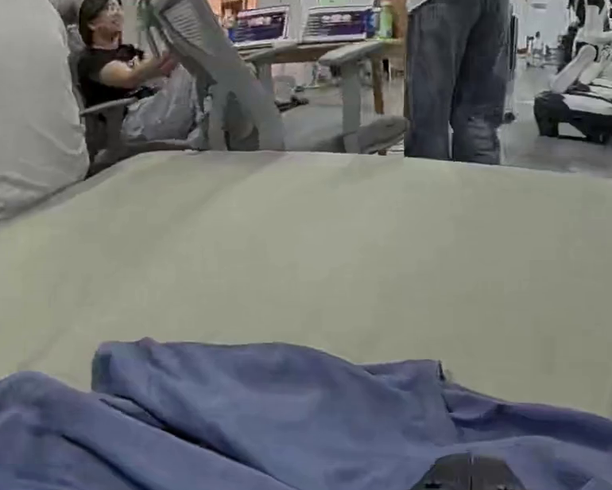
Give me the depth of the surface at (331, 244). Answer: 65.5 cm.
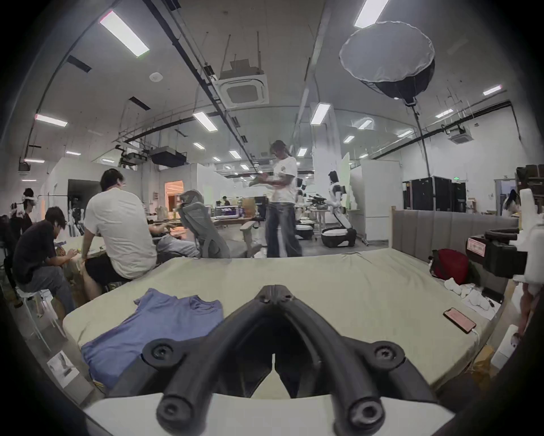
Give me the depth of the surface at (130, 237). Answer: 79.7 cm.
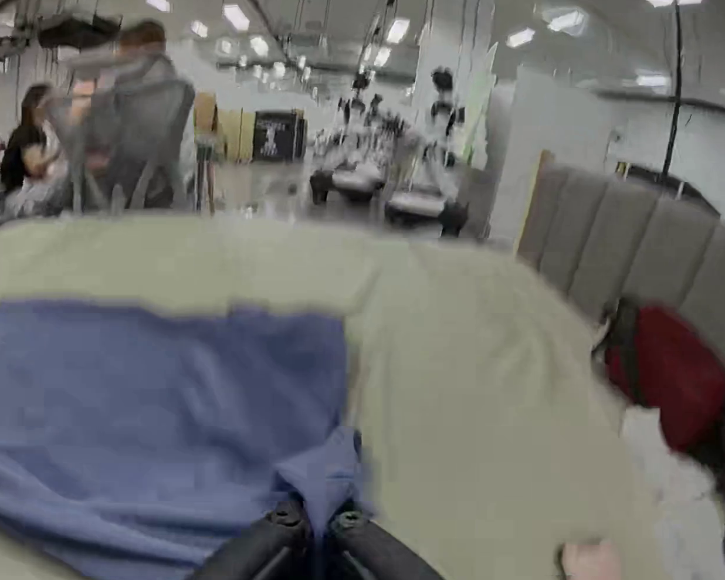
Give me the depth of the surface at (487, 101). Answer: 311.3 cm.
